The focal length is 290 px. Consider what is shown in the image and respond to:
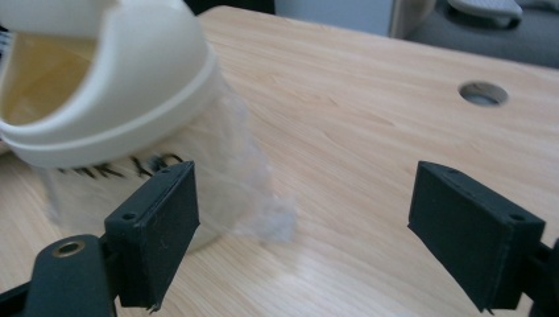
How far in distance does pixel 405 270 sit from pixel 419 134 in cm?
15.4

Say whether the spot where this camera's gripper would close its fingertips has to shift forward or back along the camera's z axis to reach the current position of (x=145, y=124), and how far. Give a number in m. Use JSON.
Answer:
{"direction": "forward", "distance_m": 0.033}

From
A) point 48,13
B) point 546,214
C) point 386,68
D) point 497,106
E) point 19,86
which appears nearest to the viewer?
point 48,13

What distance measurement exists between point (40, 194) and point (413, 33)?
1.850 m

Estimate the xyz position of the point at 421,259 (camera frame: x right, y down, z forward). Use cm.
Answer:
(10.9, 7.7, 21.8)

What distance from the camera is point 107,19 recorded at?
0.129m

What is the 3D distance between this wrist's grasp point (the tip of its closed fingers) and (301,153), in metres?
0.196

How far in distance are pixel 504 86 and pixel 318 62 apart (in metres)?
0.236

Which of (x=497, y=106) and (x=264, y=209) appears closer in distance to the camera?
(x=264, y=209)

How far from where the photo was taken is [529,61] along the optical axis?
1333mm

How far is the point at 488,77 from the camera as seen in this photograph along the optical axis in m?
0.357

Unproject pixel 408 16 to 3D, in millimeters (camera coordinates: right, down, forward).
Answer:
(686, -752, 1513)

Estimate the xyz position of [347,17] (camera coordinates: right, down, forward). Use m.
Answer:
(0.372, -0.763, 1.553)

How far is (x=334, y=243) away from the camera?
23.5 cm

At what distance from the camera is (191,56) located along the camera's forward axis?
0.160 metres

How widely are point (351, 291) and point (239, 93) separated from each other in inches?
11.41

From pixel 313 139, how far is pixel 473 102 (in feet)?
0.635

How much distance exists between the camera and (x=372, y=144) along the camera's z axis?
0.996ft

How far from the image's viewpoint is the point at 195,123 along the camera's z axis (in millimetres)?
170

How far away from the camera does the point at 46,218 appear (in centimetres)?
29.1

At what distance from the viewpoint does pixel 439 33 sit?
1607 mm

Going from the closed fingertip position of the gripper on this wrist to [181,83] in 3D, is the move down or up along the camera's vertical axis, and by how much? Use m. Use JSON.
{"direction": "up", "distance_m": 0.047}

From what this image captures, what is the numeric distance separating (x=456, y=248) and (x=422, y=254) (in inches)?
6.38

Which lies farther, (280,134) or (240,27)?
(240,27)

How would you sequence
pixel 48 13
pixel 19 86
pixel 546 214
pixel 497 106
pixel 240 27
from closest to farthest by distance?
pixel 48 13, pixel 19 86, pixel 546 214, pixel 497 106, pixel 240 27

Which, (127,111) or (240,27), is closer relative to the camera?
(127,111)

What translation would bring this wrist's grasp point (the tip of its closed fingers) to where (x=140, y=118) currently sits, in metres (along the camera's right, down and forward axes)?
(-0.079, -0.027, 0.031)
